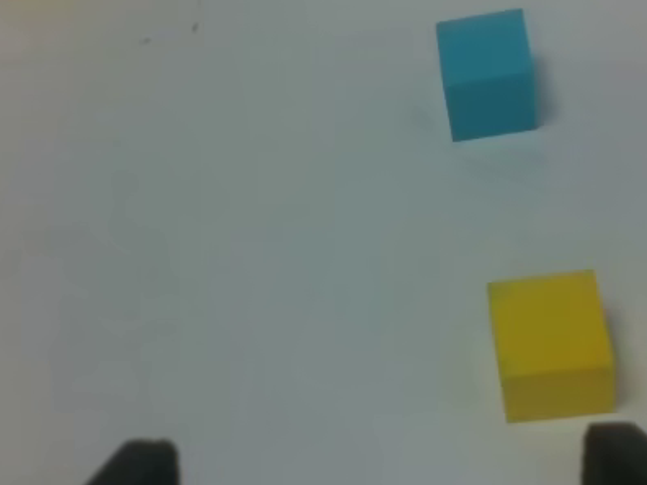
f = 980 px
[INFO] depth reading for the sky-blue cube at (486, 74): 0.43 m
[INFO] estimated 3D distance, the yellow cube at (551, 345) to the sky-blue cube at (486, 74): 0.13 m
[INFO] the yellow cube at (551, 345) width estimate: 0.04 m
[INFO] sensor-to-yellow cube at (551, 345) distance: 0.35 m
